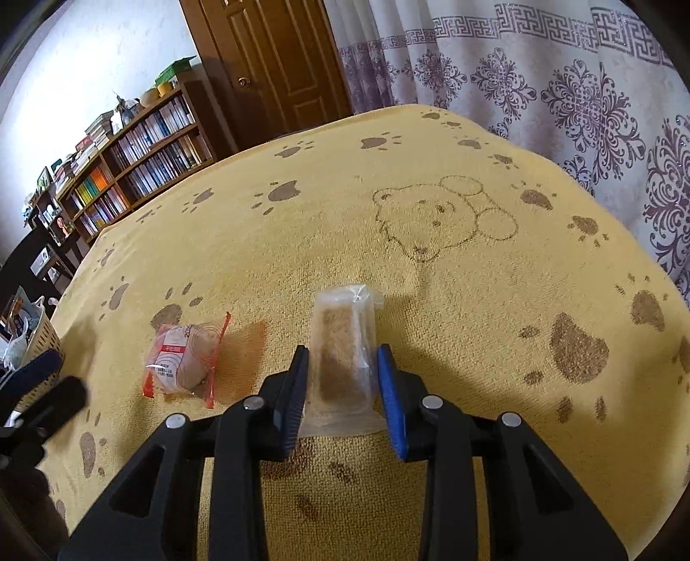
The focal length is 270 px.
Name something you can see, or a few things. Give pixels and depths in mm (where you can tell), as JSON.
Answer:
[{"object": "yellow paw-print cloth", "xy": [431, 141], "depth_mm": 288}, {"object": "clear packet", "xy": [341, 319]}, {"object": "basket", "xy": [40, 340]}, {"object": "red-edged wrapped snack", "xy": [184, 361], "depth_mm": 128}]

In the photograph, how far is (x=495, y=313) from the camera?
12.7 centimetres

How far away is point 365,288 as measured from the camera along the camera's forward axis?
0.509ft

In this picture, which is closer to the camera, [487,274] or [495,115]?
[487,274]

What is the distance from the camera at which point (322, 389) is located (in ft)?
0.40

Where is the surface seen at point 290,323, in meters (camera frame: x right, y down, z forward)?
(-0.032, 0.024, 0.158)

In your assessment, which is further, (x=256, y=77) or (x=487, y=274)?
(x=256, y=77)

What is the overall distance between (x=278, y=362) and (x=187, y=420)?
7.8 centimetres

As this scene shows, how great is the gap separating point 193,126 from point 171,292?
147.0 cm

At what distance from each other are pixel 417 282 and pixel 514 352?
0.231ft

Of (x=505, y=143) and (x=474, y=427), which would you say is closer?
(x=474, y=427)

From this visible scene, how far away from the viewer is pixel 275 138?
1.47 meters

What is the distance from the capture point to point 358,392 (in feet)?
0.39

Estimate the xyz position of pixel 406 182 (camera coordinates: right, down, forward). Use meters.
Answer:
(0.060, -0.096, 0.232)

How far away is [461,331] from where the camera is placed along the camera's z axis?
0.13 meters

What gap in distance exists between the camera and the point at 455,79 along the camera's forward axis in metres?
0.39

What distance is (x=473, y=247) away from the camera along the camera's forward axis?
0.16 m

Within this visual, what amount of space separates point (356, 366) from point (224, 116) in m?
1.78
